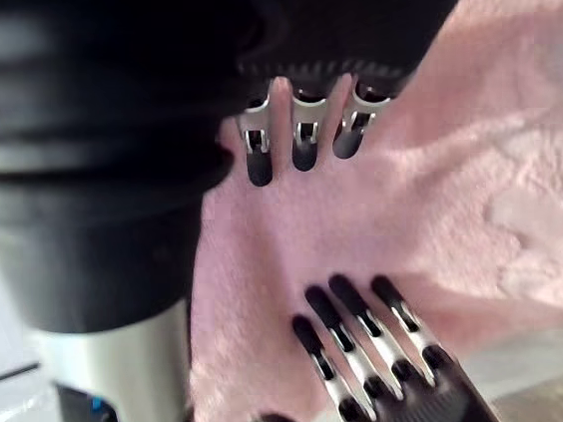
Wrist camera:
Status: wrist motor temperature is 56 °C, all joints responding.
<question>Give the 3D distance separating the surface at column 62, row 209 and the towel located at column 479, row 161. [millimetres]</question>
<answer>224 millimetres</answer>
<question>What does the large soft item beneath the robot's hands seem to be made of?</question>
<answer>It seems to be made of a soft, fuzzy fabric.</answer>
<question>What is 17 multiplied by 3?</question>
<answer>Fifty-one</answer>
<question>More than 30 millimetres between the camera and the surface at column 188, row 207?</question>
<answer>Yes</answer>
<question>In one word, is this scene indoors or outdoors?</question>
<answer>Indoors</answer>
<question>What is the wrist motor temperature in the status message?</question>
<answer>The wrist motor temperature is 56 °C.</answer>
<question>camera-to-towel located at column 479, row 161 minus camera-to-surface at column 208, row 113 in millimetres?</question>
<answer>138 millimetres</answer>
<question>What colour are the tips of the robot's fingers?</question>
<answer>Black</answer>
